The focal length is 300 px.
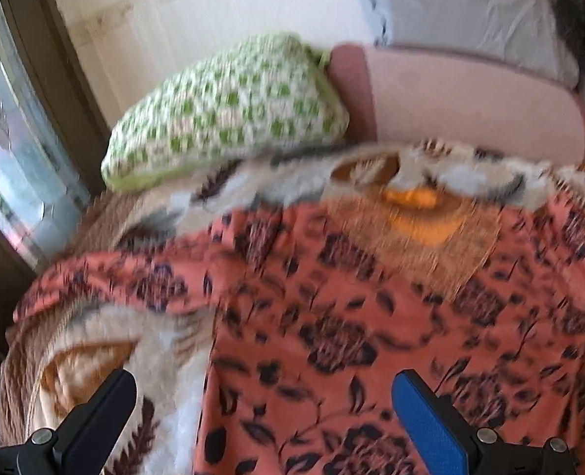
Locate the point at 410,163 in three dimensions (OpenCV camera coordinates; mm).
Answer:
(228, -149, 543)

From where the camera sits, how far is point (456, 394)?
8.33 inches

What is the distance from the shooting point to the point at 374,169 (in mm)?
534

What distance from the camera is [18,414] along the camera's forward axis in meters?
0.222

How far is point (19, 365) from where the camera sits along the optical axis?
0.909 ft

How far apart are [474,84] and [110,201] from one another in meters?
0.886

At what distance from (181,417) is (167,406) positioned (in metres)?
0.023

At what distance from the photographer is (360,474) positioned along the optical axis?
6.93 inches

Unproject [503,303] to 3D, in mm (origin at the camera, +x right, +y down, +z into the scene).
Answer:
(249, 64, 282)

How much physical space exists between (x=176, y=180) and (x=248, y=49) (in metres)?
0.351

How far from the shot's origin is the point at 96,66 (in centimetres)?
85.4

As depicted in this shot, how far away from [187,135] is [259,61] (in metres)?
0.221

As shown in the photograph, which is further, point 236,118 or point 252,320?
point 236,118

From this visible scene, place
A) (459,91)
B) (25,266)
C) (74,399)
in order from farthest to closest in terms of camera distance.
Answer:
1. (25,266)
2. (459,91)
3. (74,399)

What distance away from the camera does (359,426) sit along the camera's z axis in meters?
0.207

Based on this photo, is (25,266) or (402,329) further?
(25,266)

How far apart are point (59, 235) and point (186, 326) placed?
32.26 inches

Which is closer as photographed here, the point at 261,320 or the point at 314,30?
the point at 261,320

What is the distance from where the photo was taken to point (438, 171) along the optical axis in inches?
20.12

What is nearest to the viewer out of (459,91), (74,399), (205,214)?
(74,399)

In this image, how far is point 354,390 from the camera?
0.233 m

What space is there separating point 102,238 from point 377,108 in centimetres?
63.4

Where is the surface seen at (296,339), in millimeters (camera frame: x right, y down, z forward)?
(4, 98, 278)
